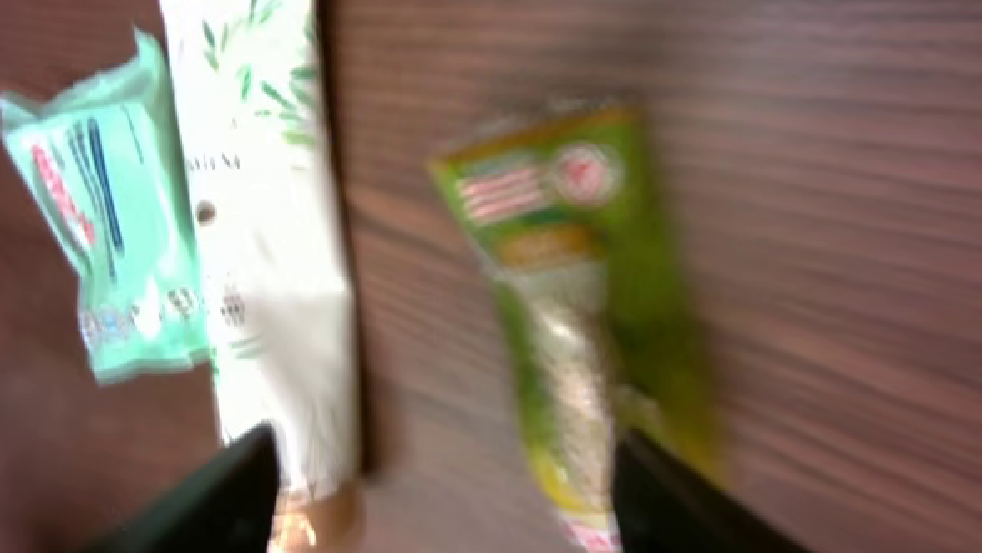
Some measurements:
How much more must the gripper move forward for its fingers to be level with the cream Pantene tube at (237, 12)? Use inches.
5.0in.
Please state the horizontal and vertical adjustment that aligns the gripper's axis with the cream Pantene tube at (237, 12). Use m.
Left by 0.070m; up by 0.070m.
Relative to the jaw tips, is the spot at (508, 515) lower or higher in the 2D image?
Lower.
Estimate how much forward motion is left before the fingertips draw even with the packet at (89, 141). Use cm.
13.0cm.
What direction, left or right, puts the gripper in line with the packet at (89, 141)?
Left.
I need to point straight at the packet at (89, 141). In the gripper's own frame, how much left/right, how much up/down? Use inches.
Left by 5.3in; up by 1.0in.
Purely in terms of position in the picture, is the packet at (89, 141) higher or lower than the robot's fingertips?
Higher.
